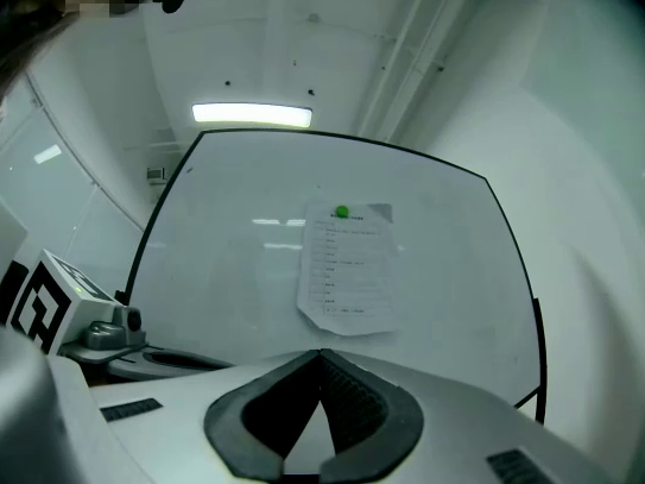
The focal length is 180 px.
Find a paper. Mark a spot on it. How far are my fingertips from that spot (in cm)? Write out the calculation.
Where the fingertips would meet: at (309, 347), depth ~ 10.7 cm
Paper: at (349, 270), depth ~ 36.1 cm
Forward = object depth - fingertip depth = 36.1 - 10.7 = 25.4 cm
Right of the fingertips ~ 6.7 cm
Down from the fingertips ~ -3.7 cm
Total distance = sqrt(forward**2 + right**2 + down**2) = sqrt(25.4**2 + 6.7**2 + (-3.7)**2) = 26.5 cm
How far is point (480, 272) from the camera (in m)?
0.410
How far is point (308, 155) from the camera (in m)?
0.485
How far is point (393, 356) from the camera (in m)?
0.309
